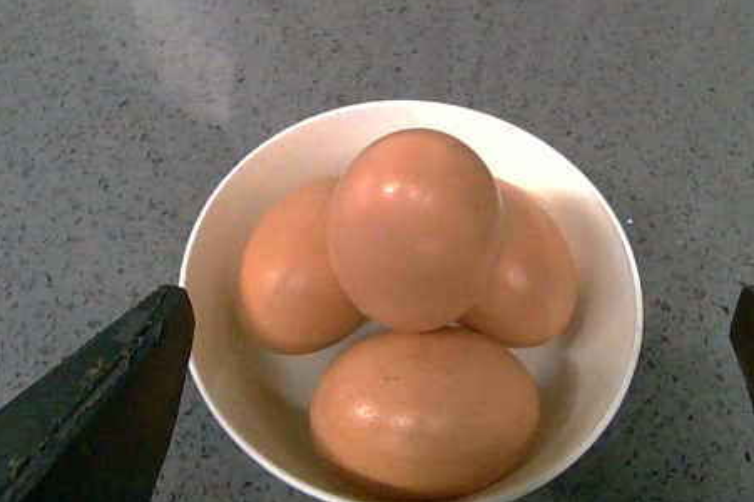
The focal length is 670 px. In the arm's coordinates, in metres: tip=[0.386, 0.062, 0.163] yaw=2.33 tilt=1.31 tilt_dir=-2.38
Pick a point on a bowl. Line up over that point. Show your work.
Bowl: pixel (253, 389)
Going straight down, the gripper lands at: (426, 456)
Offset right in the picture ≈ -0.042 m
Offset up in the picture ≈ 0.022 m
Picture right, in the arm's axes = (cos(yaw), sin(yaw)) = (cos(2.33), sin(2.33)) = (-0.688, 0.725)
Picture up, in the arm's axes = (-sin(yaw), cos(yaw)) = (-0.725, -0.688)
Move = offset right × picture right + offset up × picture up = -0.042 × (-0.688, 0.725) + 0.022 × (-0.725, -0.688) = (0.013, -0.046) m
Goal = tip + move = (0.386, 0.062) + (0.013, -0.046) = (0.399, 0.016) m
Length of the move = √(0.013² + (-0.046)²) = 0.048 m
Lined up already (within 0.02 m)? 0.048 ≥ 0.02, so no
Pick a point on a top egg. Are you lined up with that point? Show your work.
Top egg: pixel (417, 213)
Going straight down, the gripper lands at: (426, 456)
Offset right in the picture ≈ -0.004 m
Offset up in the picture ≈ 0.035 m
Picture right, in the arm's axes = (cos(yaw), sin(yaw)) = (cos(2.33), sin(2.33)) = (-0.688, 0.725)
Picture up, in the arm's axes = (-sin(yaw), cos(yaw)) = (-0.725, -0.688)
Move = offset right × picture right + offset up × picture up = -0.004 × (-0.688, 0.725) + 0.035 × (-0.725, -0.688) = (-0.023, -0.027) m
Goal = tip + move = (0.386, 0.062) + (-0.023, -0.027) = (0.363, 0.035) m
Length of the move = √((-0.023)² + (-0.027)²) = 0.035 m
Lined up (within 0.02 m)? 0.035 ≥ 0.02, so no
